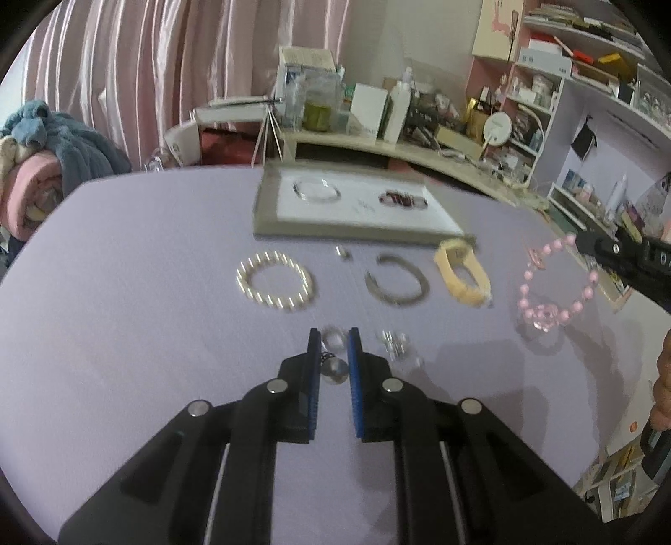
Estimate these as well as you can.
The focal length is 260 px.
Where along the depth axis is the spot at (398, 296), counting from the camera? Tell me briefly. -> Roughly 25.0 centimetres from the viewpoint.
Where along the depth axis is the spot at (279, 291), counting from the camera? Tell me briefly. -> Roughly 22.8 centimetres from the viewpoint.
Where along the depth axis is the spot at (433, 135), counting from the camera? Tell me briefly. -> Roughly 93.0 centimetres from the viewpoint.
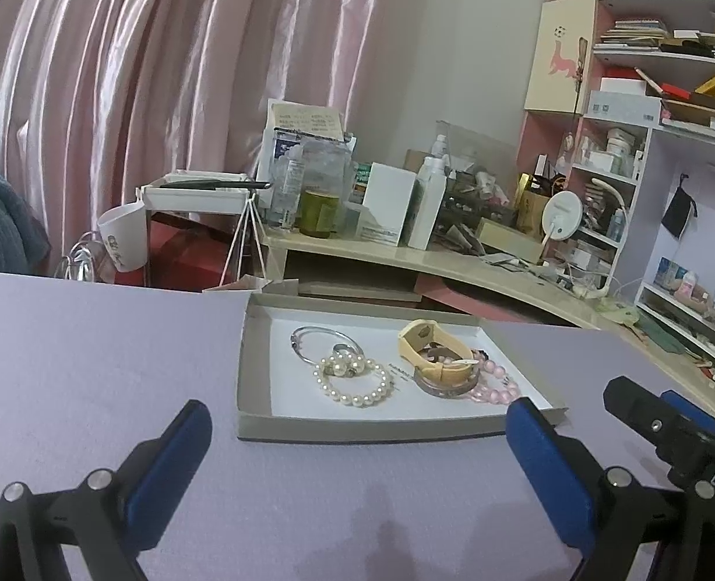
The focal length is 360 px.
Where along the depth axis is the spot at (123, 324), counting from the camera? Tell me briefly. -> Roughly 30.6 centimetres from the viewpoint.
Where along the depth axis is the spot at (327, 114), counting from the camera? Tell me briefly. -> Roughly 84.4 centimetres from the viewpoint.
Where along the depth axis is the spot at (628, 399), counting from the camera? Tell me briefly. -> Roughly 12.4 centimetres from the viewpoint.
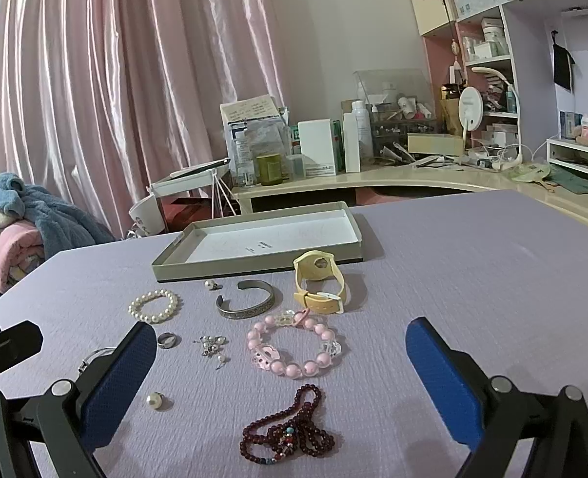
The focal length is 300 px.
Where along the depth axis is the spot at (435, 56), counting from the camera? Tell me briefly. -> Roughly 110.0 centimetres from the viewpoint.
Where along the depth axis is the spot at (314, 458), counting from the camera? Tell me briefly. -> Roughly 15.1 centimetres from the viewpoint.
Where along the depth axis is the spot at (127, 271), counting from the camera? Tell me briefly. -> Roughly 45.6 centimetres from the viewpoint.
